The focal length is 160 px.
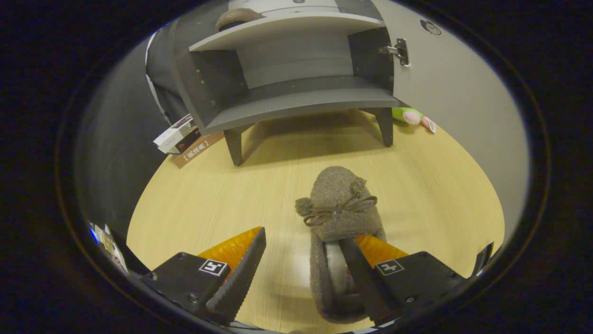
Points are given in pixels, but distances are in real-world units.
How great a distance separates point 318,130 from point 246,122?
0.772 ft

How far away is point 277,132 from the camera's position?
0.454 metres

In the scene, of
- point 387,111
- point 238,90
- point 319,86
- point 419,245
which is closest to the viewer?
point 419,245

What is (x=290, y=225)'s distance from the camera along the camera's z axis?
0.711 feet

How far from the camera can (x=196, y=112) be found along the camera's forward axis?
0.219 m

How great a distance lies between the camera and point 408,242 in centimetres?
15.1

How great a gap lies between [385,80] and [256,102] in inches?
10.76

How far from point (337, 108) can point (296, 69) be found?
0.921 ft

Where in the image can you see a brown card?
[197,150]

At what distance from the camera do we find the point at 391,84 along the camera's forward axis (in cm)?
22.2

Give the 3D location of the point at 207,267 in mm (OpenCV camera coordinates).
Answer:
(-53, 66, 61)

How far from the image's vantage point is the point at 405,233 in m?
0.164

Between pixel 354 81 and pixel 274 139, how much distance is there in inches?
11.03

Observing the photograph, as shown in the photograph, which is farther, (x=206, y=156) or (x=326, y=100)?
(x=206, y=156)

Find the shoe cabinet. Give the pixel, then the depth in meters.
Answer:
(296, 87), 0.318 meters

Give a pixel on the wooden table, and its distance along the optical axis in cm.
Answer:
[191, 205], 27.7 cm

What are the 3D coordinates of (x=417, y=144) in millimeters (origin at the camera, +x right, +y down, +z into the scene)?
(321, -73, 320)

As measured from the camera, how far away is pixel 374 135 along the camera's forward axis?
0.368 m

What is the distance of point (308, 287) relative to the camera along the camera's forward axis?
13.4 centimetres

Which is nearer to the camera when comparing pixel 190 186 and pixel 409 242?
pixel 409 242

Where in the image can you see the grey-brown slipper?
[341, 220]
